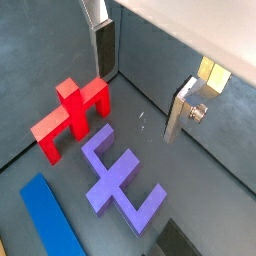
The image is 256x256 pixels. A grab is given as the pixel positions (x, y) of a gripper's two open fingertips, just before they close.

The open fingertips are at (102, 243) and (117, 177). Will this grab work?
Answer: No

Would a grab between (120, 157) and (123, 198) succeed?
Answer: No

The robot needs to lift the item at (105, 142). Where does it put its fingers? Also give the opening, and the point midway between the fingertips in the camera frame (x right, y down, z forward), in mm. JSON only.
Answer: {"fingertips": [[109, 163], [134, 190]], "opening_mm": 64, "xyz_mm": [-6, 68, 298]}

